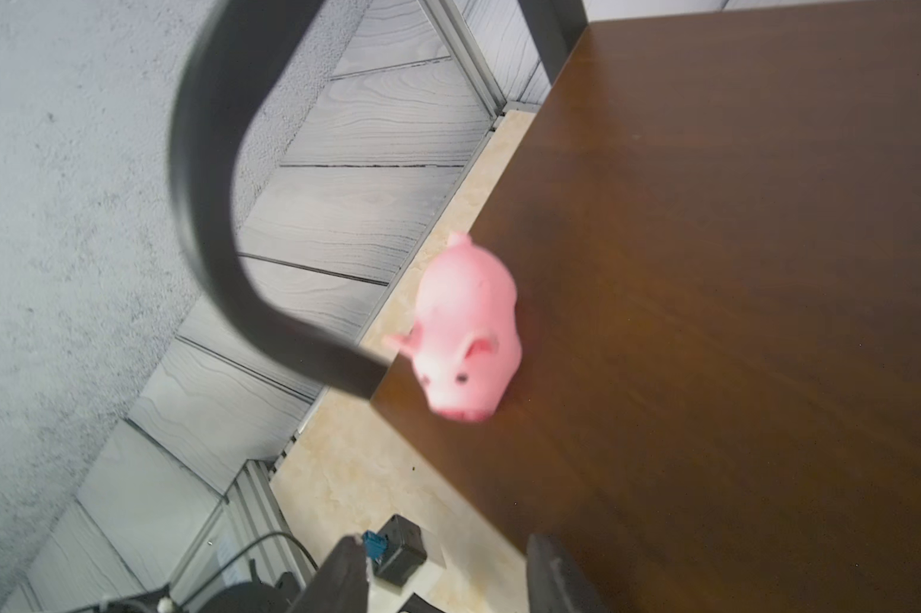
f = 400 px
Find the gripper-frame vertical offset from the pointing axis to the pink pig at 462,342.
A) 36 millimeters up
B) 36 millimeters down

A

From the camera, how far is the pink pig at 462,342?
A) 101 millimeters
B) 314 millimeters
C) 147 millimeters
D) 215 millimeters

A

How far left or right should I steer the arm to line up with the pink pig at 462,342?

2 millimeters left

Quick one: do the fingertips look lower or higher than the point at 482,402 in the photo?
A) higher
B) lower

B

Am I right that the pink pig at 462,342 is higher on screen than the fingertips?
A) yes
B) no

A

